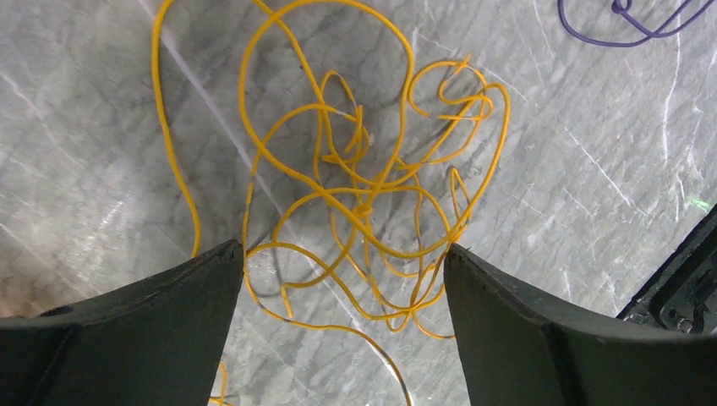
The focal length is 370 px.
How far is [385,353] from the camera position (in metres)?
0.204

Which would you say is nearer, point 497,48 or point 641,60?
point 497,48

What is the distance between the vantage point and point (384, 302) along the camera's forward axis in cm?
19.0

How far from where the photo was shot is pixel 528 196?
0.199 meters

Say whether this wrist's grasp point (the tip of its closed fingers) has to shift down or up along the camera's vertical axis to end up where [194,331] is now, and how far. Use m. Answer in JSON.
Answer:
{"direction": "down", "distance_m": 0.019}

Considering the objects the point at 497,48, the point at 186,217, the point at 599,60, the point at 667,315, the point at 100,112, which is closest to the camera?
the point at 100,112

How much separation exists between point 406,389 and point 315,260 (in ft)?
0.370

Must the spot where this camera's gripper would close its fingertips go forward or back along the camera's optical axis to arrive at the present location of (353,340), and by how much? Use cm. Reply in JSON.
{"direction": "forward", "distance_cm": 4.4}

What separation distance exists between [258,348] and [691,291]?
325 millimetres

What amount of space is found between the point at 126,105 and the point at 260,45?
0.050 meters

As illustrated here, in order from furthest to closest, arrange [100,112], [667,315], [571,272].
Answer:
[667,315] > [571,272] > [100,112]

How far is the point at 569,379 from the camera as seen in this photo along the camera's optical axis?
61mm

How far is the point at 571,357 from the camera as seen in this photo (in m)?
0.060

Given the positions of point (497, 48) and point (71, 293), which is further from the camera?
point (497, 48)

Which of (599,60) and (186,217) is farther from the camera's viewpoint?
(599,60)

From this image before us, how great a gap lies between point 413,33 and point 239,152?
3.30 inches

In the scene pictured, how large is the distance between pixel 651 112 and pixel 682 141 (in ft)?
0.139

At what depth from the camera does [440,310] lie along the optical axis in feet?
0.681

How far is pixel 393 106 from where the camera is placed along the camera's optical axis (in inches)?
6.08

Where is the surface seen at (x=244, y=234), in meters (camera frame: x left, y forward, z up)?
(0.047, 0.151, -0.012)

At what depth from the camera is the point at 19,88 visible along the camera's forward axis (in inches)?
4.35

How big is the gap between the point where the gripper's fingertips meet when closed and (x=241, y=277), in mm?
42

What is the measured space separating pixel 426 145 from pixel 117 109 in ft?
0.396

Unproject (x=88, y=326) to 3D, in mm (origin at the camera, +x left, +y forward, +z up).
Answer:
(48, 64, -22)

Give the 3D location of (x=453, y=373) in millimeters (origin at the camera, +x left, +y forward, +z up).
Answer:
(-61, 231, -107)

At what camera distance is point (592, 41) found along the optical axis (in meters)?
0.178

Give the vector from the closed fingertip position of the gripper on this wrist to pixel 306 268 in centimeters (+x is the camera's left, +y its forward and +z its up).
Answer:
(1.7, 1.8, -1.1)
